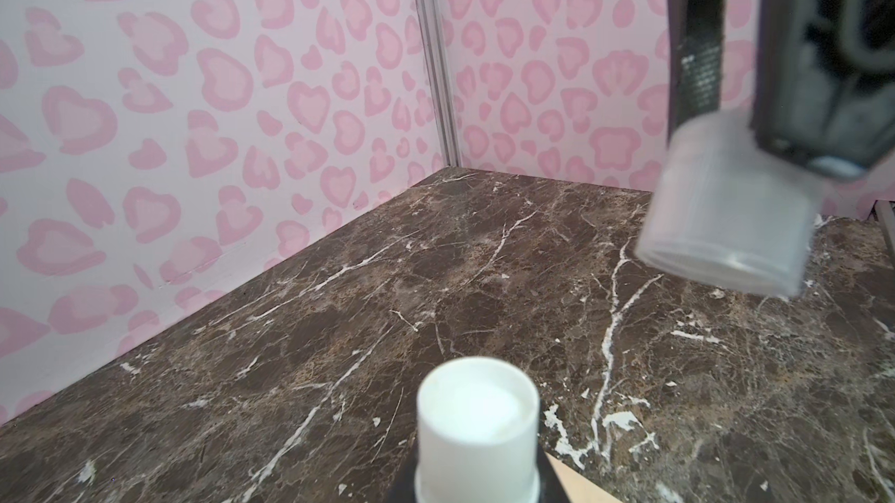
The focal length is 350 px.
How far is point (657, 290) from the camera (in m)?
0.38
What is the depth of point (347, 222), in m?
0.67
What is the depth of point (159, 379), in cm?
38.2
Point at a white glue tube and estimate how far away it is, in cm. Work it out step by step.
Location: (479, 400)
Opposite edges: (418, 465), (536, 465)
Span in the image = 536 − 418 = 118 px
Physical span ≈ 2.1 cm
Distance from the camera = focal length × physical span ÷ span in the image = 350 × 2.1 ÷ 118 = 6.2 cm
